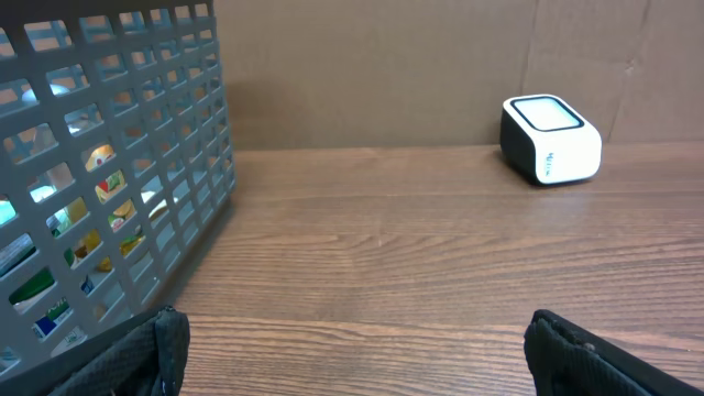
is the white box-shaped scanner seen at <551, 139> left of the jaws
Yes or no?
No.
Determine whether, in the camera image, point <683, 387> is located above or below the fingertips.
Below.
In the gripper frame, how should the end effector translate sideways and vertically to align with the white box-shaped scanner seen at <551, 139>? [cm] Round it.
Right by 24 cm and down by 5 cm.
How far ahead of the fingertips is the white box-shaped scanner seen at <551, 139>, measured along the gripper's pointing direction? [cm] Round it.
35 cm.
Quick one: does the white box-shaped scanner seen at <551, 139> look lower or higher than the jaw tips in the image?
Higher.
